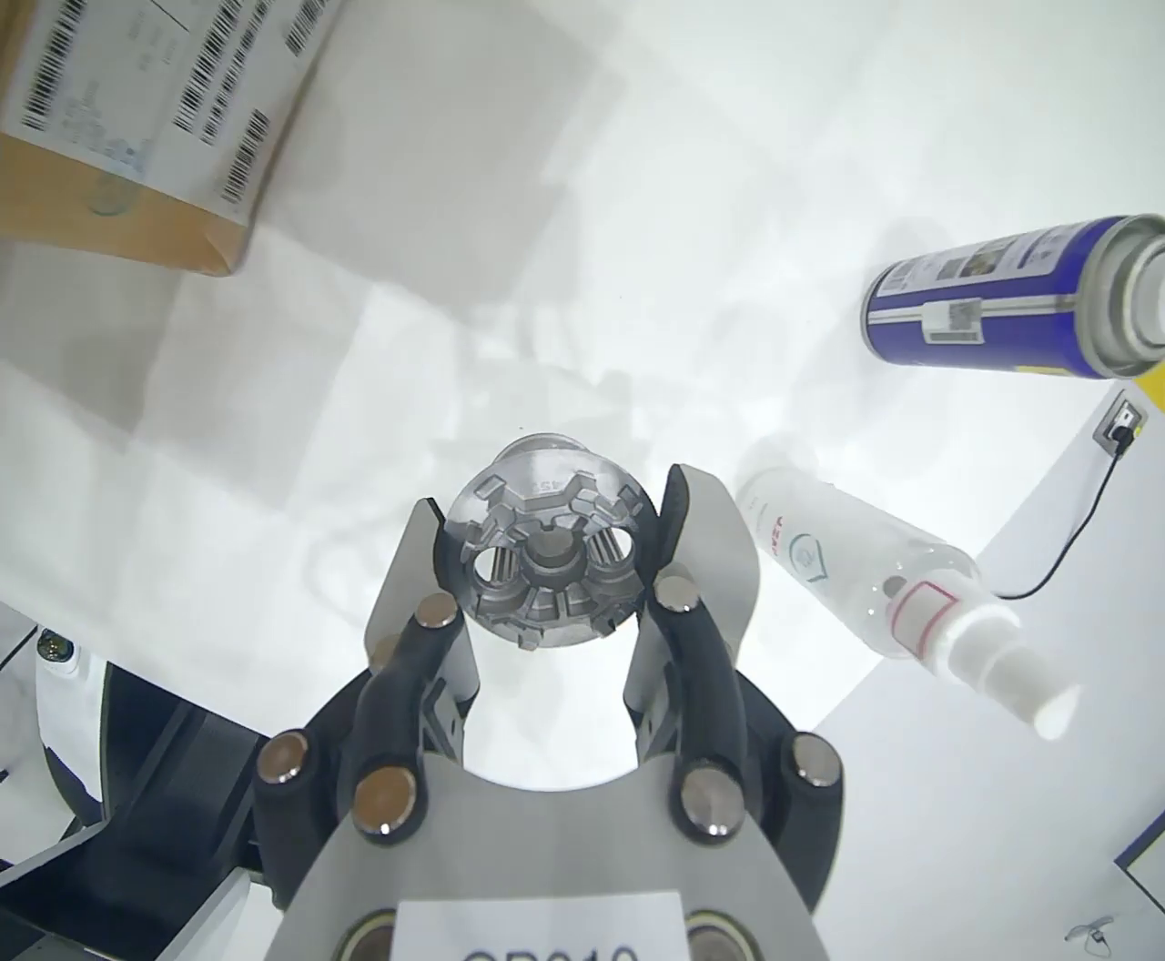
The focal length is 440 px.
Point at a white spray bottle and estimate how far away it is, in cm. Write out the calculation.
Pixel: (865, 582)
Opposite edges: (880, 654), (939, 539)
Size in the image = √((939 - 880)² + (654 - 539)²) = 129 px
Real size ≈ 3.8 cm
Distance from the camera = focal length × real size / size in the image = 440 × 3.8 / 129 = 13.0 cm
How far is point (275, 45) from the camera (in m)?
0.129
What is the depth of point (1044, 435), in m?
0.200
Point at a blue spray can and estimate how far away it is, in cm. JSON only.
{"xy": [1010, 296], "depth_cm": 11.8}
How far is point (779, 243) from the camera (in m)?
0.173
